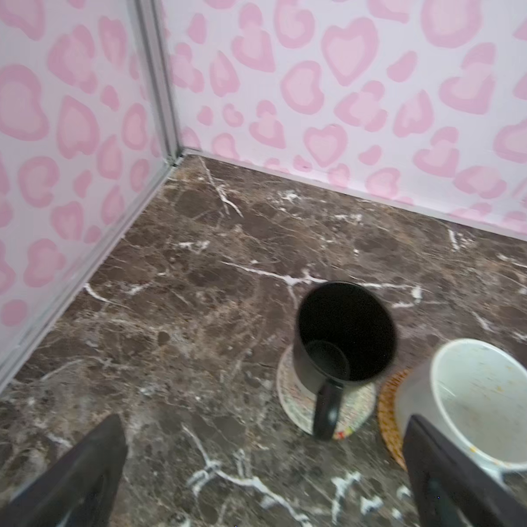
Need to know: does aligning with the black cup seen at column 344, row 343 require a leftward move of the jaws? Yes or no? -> No
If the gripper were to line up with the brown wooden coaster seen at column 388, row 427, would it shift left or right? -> Right
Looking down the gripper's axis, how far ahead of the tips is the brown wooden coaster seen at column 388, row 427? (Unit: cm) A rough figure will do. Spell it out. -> Fourteen centimetres
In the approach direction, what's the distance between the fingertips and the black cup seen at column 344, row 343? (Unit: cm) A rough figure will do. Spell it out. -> Nineteen centimetres
